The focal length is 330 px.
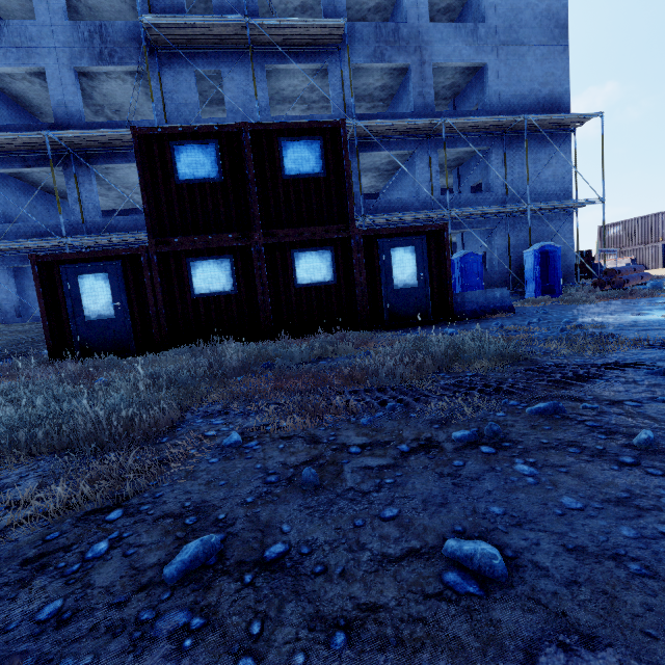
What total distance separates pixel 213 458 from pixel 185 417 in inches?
42.7

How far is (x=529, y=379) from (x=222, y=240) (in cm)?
701

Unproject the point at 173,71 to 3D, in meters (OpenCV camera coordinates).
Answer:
(-6.99, -11.45, 14.57)

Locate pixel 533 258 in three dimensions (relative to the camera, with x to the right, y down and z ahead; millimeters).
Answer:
(8862, -3275, 14656)

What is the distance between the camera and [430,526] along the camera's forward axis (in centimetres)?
140

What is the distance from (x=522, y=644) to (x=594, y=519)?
763 millimetres

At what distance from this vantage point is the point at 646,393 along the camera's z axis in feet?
8.56

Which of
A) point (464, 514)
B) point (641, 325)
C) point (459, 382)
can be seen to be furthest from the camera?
point (641, 325)

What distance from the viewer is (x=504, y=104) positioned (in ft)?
55.2

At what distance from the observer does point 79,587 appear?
127 cm

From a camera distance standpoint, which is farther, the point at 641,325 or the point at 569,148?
the point at 569,148

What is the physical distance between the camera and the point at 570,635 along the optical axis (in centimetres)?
93

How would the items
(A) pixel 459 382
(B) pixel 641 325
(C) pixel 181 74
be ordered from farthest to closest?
(C) pixel 181 74 > (B) pixel 641 325 > (A) pixel 459 382

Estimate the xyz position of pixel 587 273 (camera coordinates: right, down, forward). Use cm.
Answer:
(1990, -458, 2594)

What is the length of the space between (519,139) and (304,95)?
1164cm

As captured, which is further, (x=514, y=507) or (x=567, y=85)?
(x=567, y=85)

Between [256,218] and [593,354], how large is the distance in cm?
701

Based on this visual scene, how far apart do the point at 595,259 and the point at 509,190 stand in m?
23.3

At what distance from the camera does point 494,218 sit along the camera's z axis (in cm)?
1728

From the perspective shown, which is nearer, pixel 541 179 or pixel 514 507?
pixel 514 507

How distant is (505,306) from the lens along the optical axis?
31.4 ft

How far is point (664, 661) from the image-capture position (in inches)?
30.2

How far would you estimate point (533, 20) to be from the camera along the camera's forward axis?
655 inches
